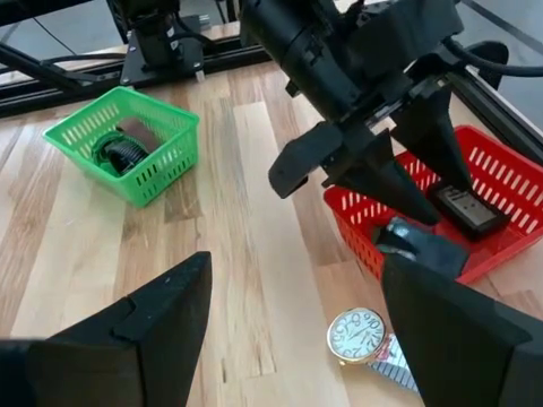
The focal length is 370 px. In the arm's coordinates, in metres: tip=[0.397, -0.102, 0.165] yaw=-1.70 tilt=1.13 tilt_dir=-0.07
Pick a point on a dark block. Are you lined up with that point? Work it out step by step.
Dark block: pixel (415, 245)
Going straight down, the gripper lands: below the picture
Offset right in the picture ≈ 0.087 m
Offset up in the picture ≈ 0.109 m
Picture right, in the arm's axes = (cos(yaw), sin(yaw)) = (cos(-1.70), sin(-1.70)) = (-0.129, -0.992)
Picture up, in the arm's axes = (-sin(yaw), cos(yaw)) = (0.992, -0.129)
Move = offset right * picture right + offset up * picture up = 0.087 * (-0.129, -0.992) + 0.109 * (0.992, -0.129) = (0.097, -0.100) m
Goal = tip + move = (0.397, -0.102) + (0.097, -0.100) = (0.494, -0.202) m
Length of the move = sqrt(0.097^2 + (-0.100)^2) = 0.139 m
Lined up (within 0.02 m)? 0.139 >= 0.02, so no
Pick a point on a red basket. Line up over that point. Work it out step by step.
Red basket: pixel (517, 187)
Going straight down, the gripper lands: below the picture
Offset right in the picture ≈ 0.179 m
Offset up in the picture ≈ 0.152 m
Picture right, in the arm's axes = (cos(yaw), sin(yaw)) = (cos(-1.70), sin(-1.70)) = (-0.129, -0.992)
Picture up, in the arm's axes = (-sin(yaw), cos(yaw)) = (0.992, -0.129)
Move = offset right * picture right + offset up * picture up = 0.179 * (-0.129, -0.992) + 0.152 * (0.992, -0.129) = (0.128, -0.197) m
Goal = tip + move = (0.397, -0.102) + (0.128, -0.197) = (0.525, -0.299) m
Length of the move = sqrt(0.128^2 + (-0.197)^2) = 0.235 m
Lined up before the move (within 0.02 m)? 0.235 >= 0.02, so no
